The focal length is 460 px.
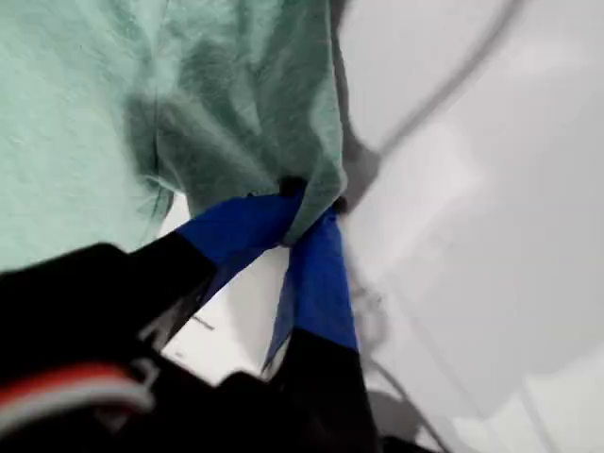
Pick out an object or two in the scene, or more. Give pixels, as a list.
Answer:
- mint cloth (190, 113)

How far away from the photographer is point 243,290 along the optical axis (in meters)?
0.23

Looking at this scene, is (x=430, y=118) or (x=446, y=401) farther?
(x=446, y=401)

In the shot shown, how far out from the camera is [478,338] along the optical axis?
0.600 feet

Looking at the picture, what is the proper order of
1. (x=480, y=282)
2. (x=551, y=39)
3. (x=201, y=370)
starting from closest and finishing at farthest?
1. (x=551, y=39)
2. (x=480, y=282)
3. (x=201, y=370)

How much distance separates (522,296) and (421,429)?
0.316ft

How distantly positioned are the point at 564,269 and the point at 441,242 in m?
0.04

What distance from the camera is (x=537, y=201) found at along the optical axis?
146 mm

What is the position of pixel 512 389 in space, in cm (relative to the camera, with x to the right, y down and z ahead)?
(8.7, 6.6, 19.0)

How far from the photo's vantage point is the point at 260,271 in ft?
0.70

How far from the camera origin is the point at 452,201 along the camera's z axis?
15.5cm

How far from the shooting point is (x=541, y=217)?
5.84 inches

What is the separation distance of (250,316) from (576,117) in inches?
6.47

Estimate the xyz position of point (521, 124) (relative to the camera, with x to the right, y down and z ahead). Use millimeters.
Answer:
(65, -30, 136)

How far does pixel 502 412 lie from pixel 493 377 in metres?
0.02

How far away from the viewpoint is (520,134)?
0.14m

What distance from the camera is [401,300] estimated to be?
187mm

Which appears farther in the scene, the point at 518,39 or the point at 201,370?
the point at 201,370
